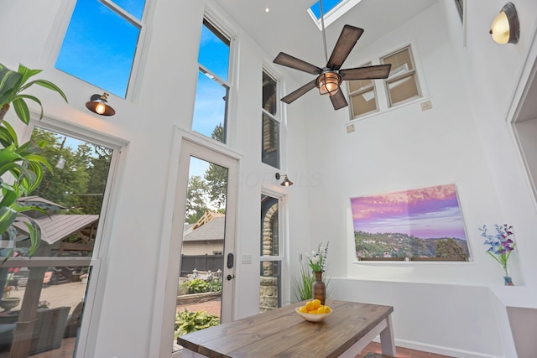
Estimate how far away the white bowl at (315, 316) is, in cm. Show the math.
Edge pixels: (294, 309), (331, 311)
Physical size ≈ 25.1 cm
Size in the image = √((331 - 294)² + (311 - 309)²) = 37 px
Focal length ≈ 250 px
Distance from the camera = focal length × physical size / size in the image = 250 × 25.1 / 37 = 169.6 cm
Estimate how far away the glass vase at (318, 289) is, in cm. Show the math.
Edge pixels: (321, 270), (321, 304)
Physical size ≈ 28.0 cm
Size in the image = 304 - 270 = 34 px
Distance from the camera = focal length × physical size / size in the image = 250 × 28.0 / 34 = 205.9 cm
